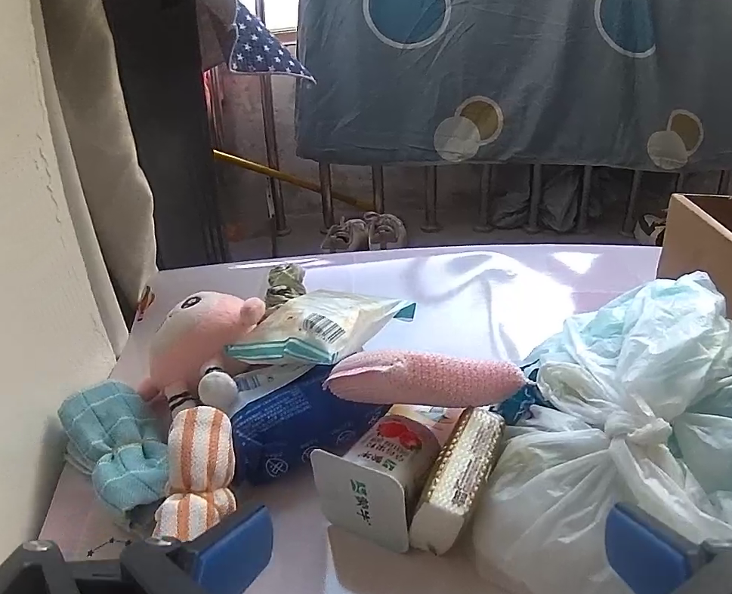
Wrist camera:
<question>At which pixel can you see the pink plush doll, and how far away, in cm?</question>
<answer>(193, 340), 40.7cm</answer>
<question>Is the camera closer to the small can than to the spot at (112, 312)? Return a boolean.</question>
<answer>No small can visible.</answer>
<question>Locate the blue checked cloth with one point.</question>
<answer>(113, 449)</answer>
